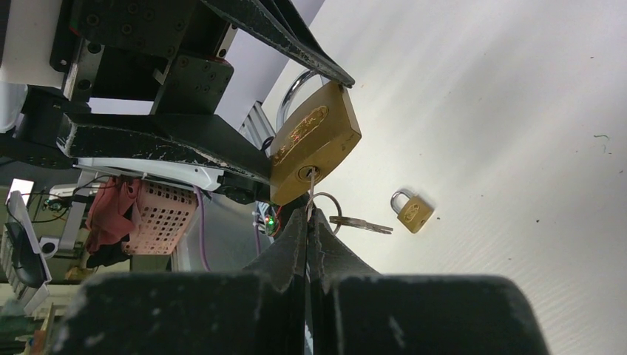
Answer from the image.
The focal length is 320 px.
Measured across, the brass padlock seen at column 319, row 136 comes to 67 mm.
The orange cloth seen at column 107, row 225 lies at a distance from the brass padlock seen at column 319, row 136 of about 873 mm.
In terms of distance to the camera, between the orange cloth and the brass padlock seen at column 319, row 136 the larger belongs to the orange cloth.
